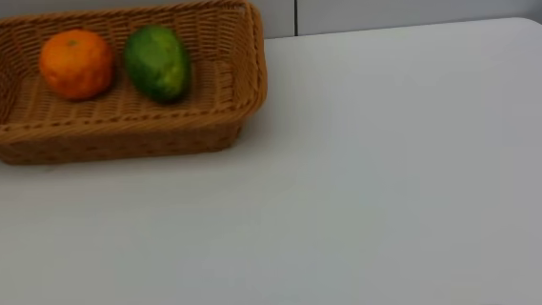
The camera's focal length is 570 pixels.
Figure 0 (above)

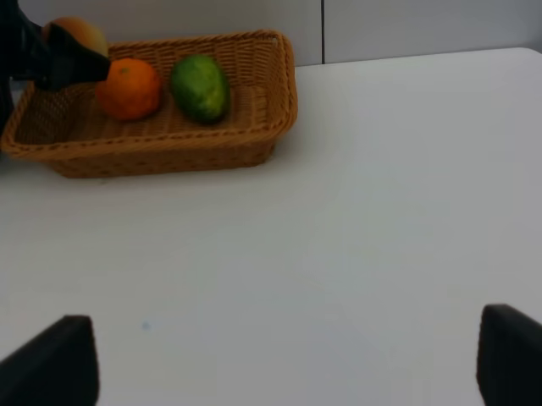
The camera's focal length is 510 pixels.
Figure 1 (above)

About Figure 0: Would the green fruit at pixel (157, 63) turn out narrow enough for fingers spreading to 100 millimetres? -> Yes.
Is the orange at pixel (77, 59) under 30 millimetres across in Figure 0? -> No.
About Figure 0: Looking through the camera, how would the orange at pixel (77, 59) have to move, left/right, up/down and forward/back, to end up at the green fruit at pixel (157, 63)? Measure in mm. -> Right by 81 millimetres; down by 7 millimetres; back by 14 millimetres.
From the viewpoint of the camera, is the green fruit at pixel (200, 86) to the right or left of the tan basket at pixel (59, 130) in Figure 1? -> Right.
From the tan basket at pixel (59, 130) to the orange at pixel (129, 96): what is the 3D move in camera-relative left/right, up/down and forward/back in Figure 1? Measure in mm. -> Right by 83 millimetres; up by 36 millimetres; back by 15 millimetres.
